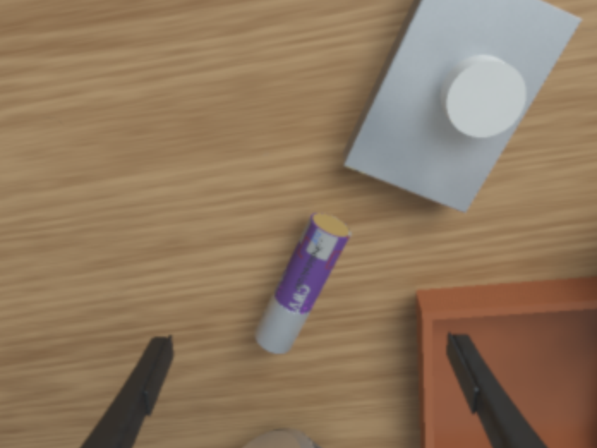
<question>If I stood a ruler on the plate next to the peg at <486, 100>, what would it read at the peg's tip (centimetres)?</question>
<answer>1.1</answer>
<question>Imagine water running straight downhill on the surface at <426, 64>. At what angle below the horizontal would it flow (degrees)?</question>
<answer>0</answer>
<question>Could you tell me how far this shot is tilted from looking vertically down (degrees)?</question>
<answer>27</answer>
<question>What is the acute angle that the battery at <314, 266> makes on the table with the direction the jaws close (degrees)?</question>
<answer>66</answer>
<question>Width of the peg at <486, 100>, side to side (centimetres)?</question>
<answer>2.6</answer>
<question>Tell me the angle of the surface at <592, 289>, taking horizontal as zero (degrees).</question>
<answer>90</answer>
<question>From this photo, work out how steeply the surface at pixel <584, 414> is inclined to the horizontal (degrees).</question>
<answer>0</answer>
